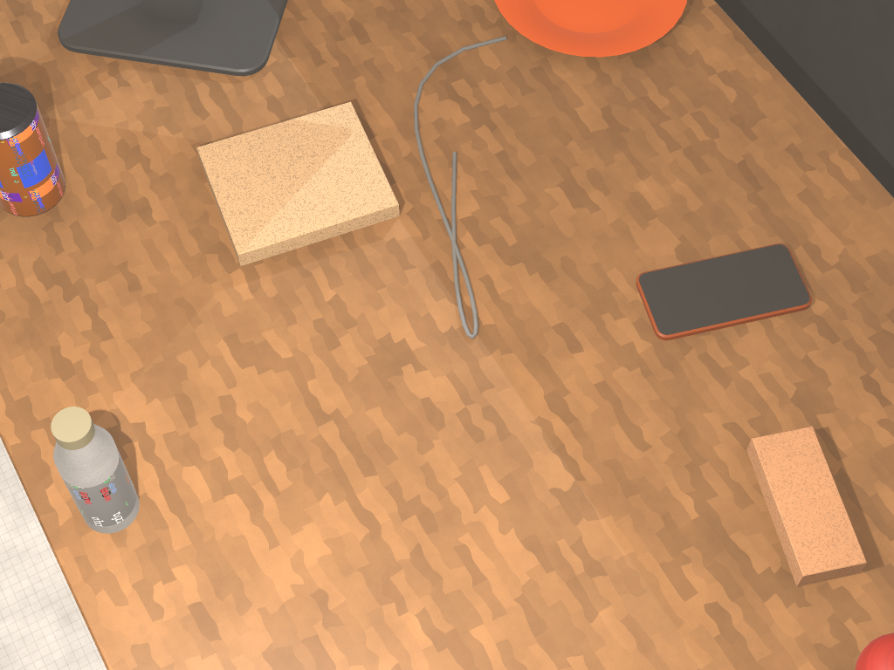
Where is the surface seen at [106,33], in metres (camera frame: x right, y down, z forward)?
(-0.348, -0.308, 1.446)

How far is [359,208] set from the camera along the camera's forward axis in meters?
1.32

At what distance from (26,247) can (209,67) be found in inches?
10.37

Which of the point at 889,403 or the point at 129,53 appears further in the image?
the point at 129,53

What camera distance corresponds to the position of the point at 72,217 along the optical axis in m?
1.34

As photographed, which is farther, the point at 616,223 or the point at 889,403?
the point at 616,223

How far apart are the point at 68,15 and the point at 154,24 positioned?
0.09 m

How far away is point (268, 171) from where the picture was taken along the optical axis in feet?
4.41

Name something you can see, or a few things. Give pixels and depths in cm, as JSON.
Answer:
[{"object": "box", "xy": [297, 183], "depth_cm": 133.6}]

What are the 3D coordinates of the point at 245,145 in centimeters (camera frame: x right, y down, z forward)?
(-19.3, -18.2, 136.0)

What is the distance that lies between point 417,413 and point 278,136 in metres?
0.32

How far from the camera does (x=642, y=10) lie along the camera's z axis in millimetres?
1475

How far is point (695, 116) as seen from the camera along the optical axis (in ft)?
4.62

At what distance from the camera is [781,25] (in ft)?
4.90

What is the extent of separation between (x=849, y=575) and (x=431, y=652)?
347 mm

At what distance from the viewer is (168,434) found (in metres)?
1.22

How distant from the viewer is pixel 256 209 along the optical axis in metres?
1.32

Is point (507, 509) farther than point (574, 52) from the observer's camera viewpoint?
No
